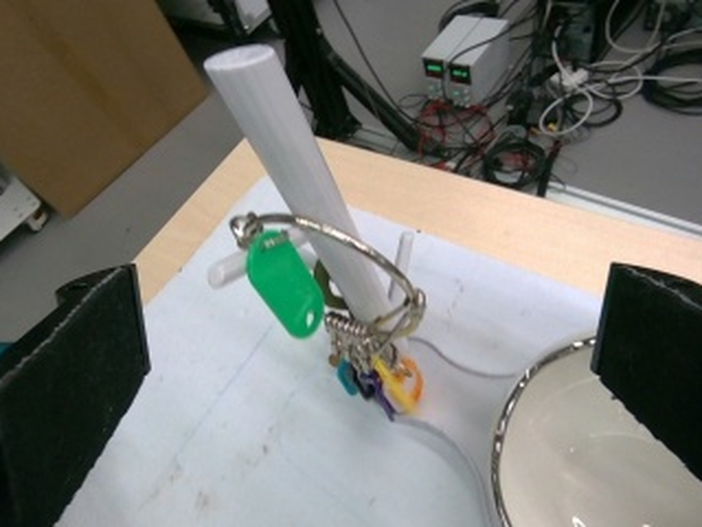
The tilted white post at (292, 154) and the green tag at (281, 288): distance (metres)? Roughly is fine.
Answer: 0.05 m
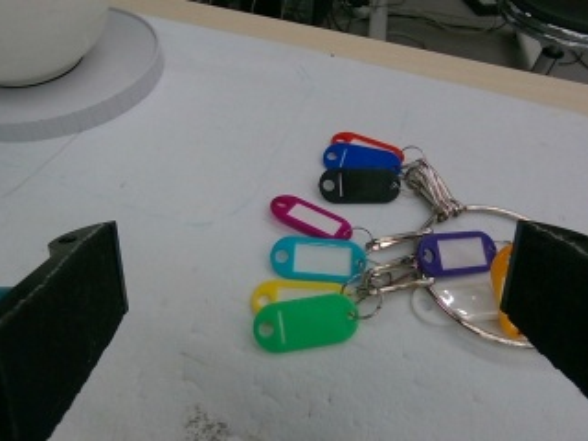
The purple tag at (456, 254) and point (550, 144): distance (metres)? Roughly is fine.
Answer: 0.13 m
